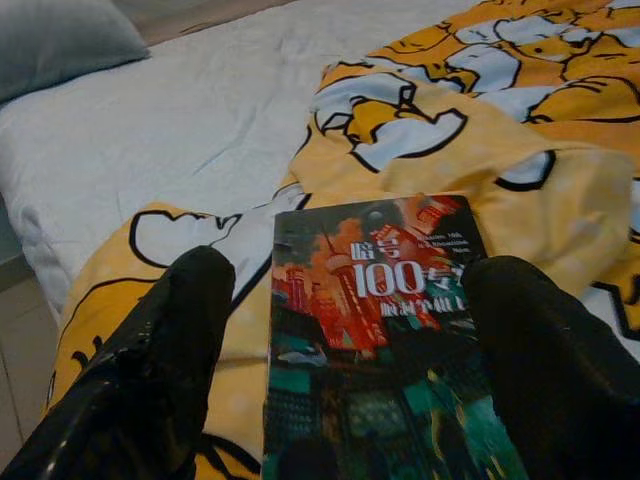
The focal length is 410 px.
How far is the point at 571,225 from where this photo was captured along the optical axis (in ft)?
0.80

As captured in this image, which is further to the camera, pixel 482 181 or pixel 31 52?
pixel 31 52

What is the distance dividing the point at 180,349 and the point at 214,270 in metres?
0.03

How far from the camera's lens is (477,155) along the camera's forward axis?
1.031ft

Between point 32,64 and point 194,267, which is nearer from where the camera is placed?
point 194,267

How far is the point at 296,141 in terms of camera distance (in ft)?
1.71

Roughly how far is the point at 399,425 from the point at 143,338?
16.6 centimetres

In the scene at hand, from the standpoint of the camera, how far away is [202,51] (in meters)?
1.01

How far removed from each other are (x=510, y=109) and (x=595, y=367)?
45.3cm

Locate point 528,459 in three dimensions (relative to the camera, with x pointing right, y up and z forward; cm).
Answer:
(3.8, -4.0, 7.3)

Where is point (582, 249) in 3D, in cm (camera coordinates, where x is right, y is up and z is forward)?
(16.0, -0.7, 24.4)

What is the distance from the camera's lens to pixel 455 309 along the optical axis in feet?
0.76

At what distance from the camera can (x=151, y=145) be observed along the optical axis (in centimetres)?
59.8

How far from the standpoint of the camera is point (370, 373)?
0.21 meters

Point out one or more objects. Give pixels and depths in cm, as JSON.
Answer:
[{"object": "book", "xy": [375, 331], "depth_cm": 23.0}]

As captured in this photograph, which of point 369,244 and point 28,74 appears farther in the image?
point 28,74

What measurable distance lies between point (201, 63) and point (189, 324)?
3.167 feet

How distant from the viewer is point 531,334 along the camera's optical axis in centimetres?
7.4
